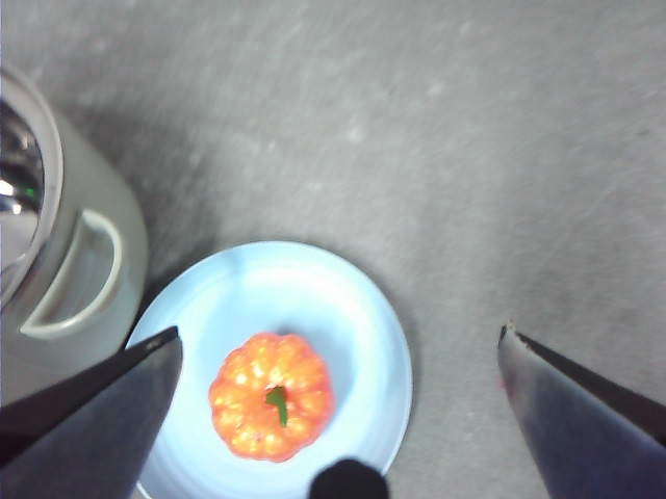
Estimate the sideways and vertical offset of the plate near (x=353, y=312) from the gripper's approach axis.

right by 1 centimetre; down by 10 centimetres

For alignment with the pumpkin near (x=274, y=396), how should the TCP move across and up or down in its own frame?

left by 4 centimetres; down by 11 centimetres

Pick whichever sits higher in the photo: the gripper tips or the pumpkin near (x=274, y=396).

the gripper tips

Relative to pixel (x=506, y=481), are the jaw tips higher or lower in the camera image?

higher

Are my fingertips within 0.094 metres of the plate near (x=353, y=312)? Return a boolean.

false

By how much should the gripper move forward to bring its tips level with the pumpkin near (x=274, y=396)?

11 centimetres

